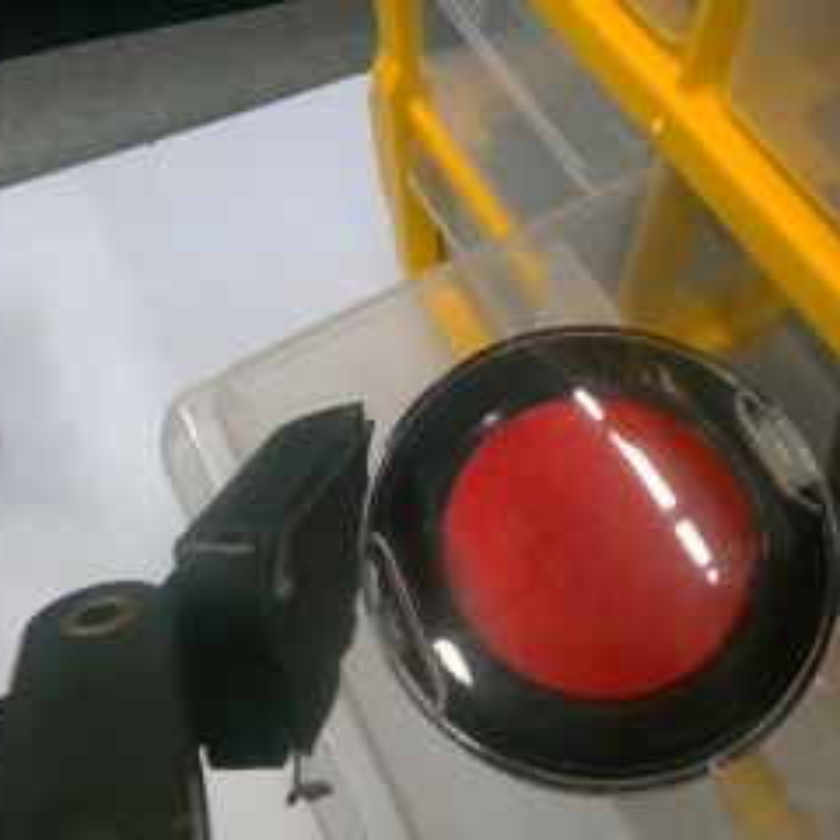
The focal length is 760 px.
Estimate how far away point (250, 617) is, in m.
0.067
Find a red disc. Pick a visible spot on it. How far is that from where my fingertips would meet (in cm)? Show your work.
Where the fingertips would meet: pixel (579, 477), depth ≈ 11.2 cm
Red disc: pixel (596, 512), depth ≈ 8.4 cm
Forward = object depth - fingertip depth = 8.4 - 11.2 = -2.8 cm
Right of the fingertips ≈ 0.0 cm
Down from the fingertips ≈ 0.2 cm
Distance = √(forward² + right² + down²) = √((-2.8)² + 0.0² + 0.2²) = 2.8 cm
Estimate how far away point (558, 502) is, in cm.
8.4
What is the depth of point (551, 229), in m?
0.141
